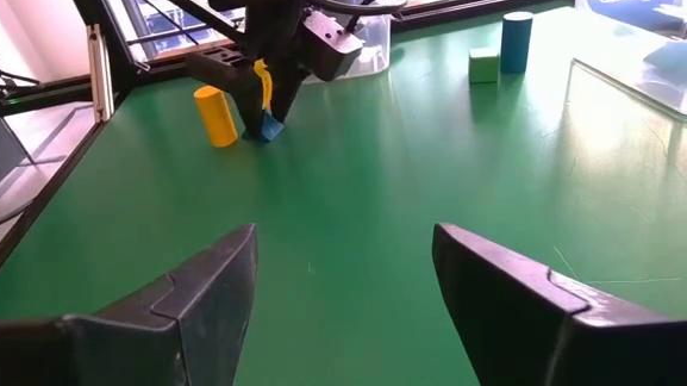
Which is farther from the robot gripper's fingertips: the small green block at 485,56, or the yellow block at 208,104?
The small green block.

Quick one: is the blue cylinder at 518,20 right or left of the gripper in the frame?
Right.

In the image, is the yellow block at 208,104 up or down from the blue cylinder at 518,20?
Down.

